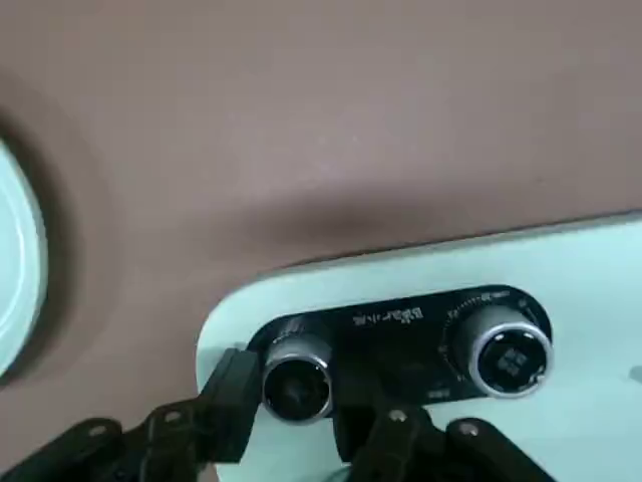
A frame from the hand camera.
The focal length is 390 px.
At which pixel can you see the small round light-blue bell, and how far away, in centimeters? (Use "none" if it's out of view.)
none
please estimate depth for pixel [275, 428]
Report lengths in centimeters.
17.9 centimetres
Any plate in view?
yes
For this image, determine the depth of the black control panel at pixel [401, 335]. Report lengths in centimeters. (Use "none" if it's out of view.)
17.1 centimetres
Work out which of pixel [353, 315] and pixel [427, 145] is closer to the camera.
pixel [353, 315]
